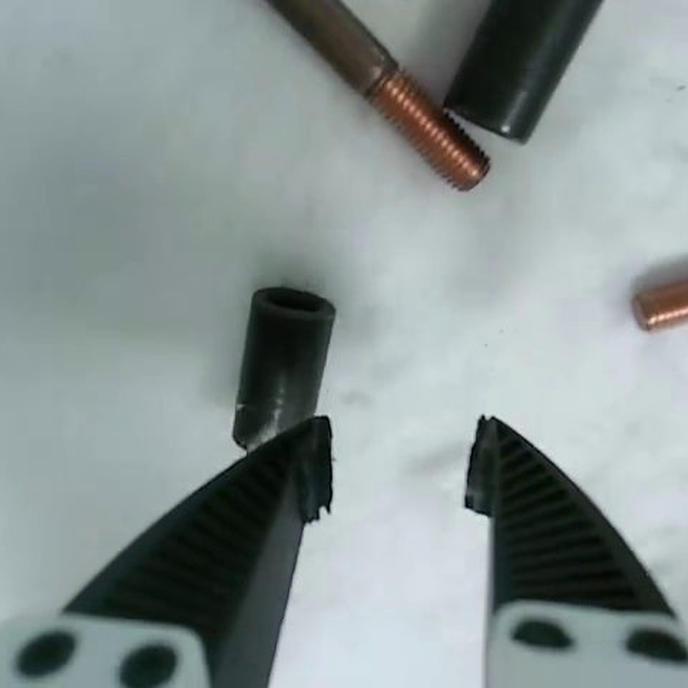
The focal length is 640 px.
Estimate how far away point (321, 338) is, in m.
0.136
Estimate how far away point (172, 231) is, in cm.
13.8
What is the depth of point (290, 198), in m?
0.136
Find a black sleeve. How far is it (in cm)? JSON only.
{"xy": [281, 366], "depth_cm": 13.4}
